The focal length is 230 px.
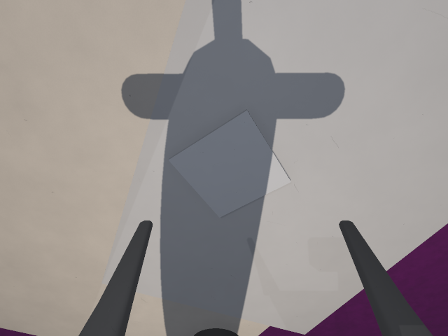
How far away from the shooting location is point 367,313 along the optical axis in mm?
1588

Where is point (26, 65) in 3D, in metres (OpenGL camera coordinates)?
(-0.165, 0.086, -0.191)

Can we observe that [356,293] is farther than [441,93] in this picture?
Yes

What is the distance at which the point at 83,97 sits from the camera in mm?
204

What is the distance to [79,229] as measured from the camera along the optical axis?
0.286 metres

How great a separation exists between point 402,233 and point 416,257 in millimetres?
1397

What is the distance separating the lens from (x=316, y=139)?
0.222 metres

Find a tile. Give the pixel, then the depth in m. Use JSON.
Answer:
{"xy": [231, 165], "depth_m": 0.233}

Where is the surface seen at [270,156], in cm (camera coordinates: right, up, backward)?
(4.6, 1.1, -22.8)

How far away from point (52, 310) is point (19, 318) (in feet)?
0.235

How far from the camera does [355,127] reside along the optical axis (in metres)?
0.215

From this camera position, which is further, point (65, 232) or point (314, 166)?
point (65, 232)

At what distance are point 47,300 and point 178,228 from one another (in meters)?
0.277

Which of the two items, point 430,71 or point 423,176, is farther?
point 423,176

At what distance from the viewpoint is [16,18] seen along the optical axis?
174 mm

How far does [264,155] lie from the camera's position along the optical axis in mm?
227

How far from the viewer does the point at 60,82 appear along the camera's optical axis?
0.197 metres

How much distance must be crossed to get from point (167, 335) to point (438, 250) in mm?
1550
